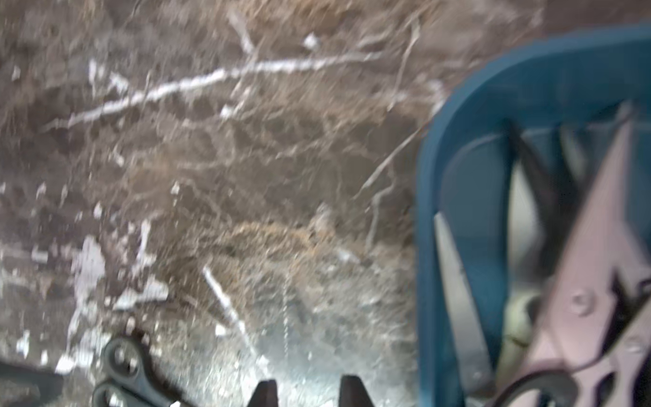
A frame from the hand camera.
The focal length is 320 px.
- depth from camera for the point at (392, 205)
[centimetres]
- 19.6 centimetres
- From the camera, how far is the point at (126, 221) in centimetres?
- 23.0 centimetres
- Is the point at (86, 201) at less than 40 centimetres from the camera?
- yep
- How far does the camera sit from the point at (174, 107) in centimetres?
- 22.9 centimetres
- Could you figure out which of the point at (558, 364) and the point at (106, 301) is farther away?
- the point at (106, 301)
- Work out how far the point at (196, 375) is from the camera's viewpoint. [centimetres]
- 21.2 centimetres
